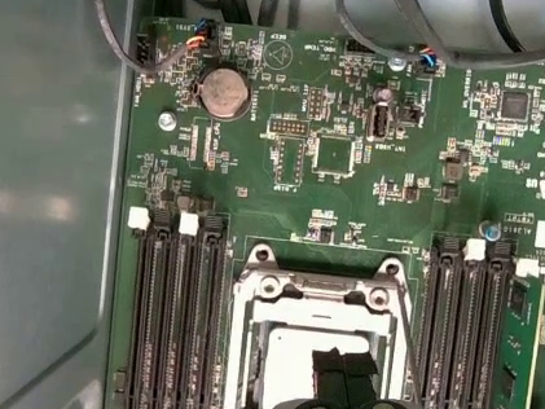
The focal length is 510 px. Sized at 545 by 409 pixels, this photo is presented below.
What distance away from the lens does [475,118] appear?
210mm

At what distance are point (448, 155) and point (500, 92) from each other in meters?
0.035

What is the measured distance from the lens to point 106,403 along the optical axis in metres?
0.236

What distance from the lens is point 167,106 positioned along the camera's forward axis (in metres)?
0.221

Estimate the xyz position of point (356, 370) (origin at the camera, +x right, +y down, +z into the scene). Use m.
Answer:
(0.023, 0.045, 0.139)

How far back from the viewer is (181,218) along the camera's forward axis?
205 millimetres

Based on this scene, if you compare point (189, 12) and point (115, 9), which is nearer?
point (115, 9)

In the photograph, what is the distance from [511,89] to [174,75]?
144 mm

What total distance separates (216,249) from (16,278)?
0.081m

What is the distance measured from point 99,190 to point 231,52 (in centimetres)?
7.9

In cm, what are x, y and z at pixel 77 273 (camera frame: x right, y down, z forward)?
(-7.3, 2.6, 19.8)

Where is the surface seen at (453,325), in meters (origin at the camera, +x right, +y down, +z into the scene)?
(0.077, 0.051, 0.214)

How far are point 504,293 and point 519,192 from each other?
1.70 inches

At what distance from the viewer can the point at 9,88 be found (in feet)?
0.466

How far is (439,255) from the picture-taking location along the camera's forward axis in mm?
207

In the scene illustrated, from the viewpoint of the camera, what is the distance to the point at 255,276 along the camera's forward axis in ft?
0.720

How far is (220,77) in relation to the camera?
8.30 inches

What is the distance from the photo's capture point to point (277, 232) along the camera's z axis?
22.2 cm

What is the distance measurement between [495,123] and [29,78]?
175 mm

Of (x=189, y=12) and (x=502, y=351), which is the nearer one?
(x=502, y=351)
